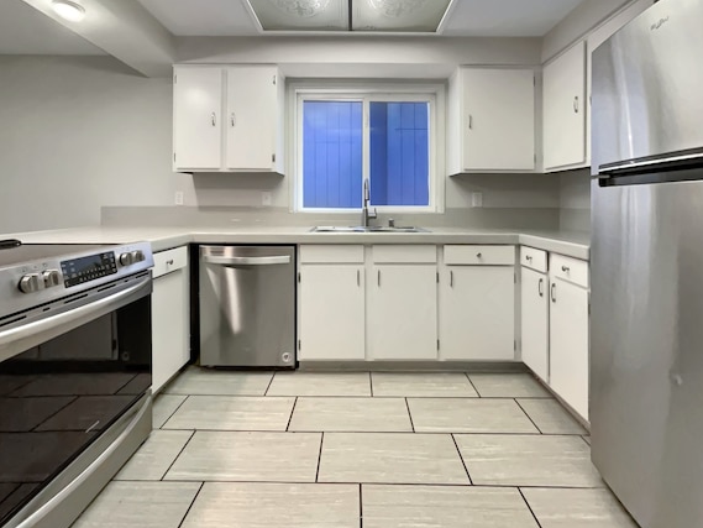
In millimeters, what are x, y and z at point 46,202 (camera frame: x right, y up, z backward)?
(-2223, 449, -3826)

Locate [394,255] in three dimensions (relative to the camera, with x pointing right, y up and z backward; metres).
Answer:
(0.27, 0.05, -3.21)

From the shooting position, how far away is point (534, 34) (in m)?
3.38

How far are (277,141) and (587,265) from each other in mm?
2149

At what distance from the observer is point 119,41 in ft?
9.95

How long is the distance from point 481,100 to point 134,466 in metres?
2.91

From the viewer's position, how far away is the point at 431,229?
12.3 feet

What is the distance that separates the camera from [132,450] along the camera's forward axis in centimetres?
211

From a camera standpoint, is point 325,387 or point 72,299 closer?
point 72,299

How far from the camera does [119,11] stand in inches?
106

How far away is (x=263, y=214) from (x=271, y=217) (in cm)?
6

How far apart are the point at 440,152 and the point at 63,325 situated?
9.71ft

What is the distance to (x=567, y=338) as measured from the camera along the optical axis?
2.46 meters

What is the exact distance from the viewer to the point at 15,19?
123 inches

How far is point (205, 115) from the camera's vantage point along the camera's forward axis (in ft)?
11.3

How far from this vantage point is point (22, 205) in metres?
3.83

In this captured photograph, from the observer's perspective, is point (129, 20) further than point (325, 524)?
Yes

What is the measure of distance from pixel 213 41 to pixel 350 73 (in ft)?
3.06

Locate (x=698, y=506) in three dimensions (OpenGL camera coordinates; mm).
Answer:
(844, -589, -1251)

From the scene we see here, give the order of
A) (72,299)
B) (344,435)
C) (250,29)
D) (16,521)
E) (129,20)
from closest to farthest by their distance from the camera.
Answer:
(16,521), (72,299), (344,435), (129,20), (250,29)

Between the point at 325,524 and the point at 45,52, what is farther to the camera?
the point at 45,52

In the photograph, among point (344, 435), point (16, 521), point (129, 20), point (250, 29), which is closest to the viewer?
point (16, 521)

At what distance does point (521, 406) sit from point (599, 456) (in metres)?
0.85
